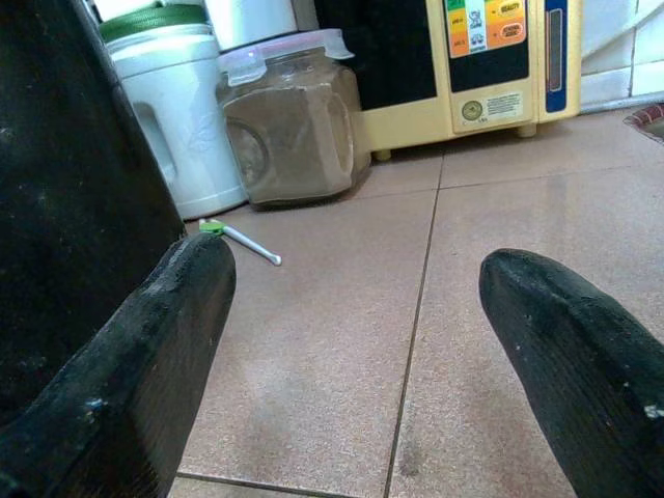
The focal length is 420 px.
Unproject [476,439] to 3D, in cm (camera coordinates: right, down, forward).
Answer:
(4.9, 6.5, 14.1)

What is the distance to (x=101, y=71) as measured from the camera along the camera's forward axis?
0.19 meters

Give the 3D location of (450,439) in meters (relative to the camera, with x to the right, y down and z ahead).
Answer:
(0.040, 0.066, 0.143)

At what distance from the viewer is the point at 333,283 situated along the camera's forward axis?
26.1 cm

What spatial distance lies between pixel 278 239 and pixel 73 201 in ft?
0.61

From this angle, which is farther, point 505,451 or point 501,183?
point 501,183

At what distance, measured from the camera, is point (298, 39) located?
0.35 metres

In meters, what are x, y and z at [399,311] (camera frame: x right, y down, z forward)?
(0.035, 0.033, 0.218)

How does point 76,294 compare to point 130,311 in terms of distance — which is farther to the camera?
point 76,294

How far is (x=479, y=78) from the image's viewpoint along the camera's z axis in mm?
405

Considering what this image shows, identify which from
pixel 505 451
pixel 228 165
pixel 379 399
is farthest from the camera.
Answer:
pixel 228 165

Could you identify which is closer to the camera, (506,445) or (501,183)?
(506,445)

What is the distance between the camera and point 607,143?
386 mm

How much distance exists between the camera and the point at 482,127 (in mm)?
424

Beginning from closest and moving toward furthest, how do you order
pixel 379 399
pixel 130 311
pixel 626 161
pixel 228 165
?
pixel 130 311 < pixel 379 399 < pixel 626 161 < pixel 228 165

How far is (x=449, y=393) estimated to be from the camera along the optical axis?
0.529 ft

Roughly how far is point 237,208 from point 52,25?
11.36 inches

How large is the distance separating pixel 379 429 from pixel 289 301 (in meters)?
0.11

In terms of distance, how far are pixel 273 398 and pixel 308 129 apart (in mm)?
252

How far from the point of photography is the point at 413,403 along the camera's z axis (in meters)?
0.16

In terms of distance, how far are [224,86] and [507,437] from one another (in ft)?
1.19

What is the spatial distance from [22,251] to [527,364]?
0.593 ft

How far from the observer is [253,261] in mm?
316
